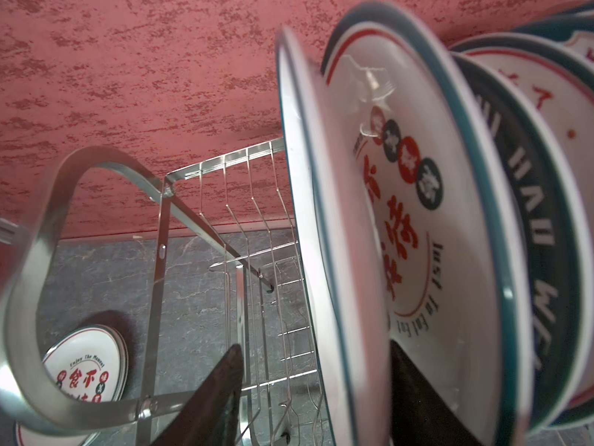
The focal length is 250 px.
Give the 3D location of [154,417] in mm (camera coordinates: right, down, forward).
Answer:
(-94, 121, 173)

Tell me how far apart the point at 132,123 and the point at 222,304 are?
0.341m

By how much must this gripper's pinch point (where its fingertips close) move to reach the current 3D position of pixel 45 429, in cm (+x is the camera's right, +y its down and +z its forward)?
(-11.8, 3.7, 2.4)

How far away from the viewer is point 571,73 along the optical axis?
0.282 feet

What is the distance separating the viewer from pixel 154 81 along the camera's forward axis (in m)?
0.315

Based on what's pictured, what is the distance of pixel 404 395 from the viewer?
0.074m

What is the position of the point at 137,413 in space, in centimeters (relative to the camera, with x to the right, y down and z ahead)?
(-9.8, 11.0, 16.2)

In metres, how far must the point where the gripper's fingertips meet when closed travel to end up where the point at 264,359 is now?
0.417

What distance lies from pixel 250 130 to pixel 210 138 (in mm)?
66

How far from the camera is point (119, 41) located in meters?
0.278

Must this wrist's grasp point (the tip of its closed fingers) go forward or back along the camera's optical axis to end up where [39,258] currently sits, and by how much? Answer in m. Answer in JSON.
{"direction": "forward", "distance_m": 0.030}

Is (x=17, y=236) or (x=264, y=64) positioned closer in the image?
(x=17, y=236)

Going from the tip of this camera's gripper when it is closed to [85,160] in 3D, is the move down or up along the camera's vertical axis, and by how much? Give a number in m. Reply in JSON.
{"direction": "up", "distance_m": 0.086}

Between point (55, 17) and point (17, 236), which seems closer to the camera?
point (17, 236)

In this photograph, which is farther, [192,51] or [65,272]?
[65,272]

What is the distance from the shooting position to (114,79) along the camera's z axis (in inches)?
12.42

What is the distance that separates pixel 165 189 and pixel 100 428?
166mm

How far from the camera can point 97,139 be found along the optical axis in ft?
1.324

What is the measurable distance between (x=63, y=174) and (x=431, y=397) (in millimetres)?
199

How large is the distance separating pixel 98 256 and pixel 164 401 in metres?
0.630

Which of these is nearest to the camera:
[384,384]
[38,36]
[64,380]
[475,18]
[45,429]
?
[384,384]

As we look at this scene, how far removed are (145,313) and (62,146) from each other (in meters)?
0.330

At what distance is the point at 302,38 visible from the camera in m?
0.267

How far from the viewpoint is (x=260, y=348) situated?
475 mm

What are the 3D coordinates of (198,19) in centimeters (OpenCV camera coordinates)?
(-9.9, -19.3, 25.5)

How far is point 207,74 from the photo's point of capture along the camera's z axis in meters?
0.305

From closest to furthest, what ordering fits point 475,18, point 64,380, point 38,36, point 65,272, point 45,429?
point 45,429 → point 475,18 → point 38,36 → point 64,380 → point 65,272
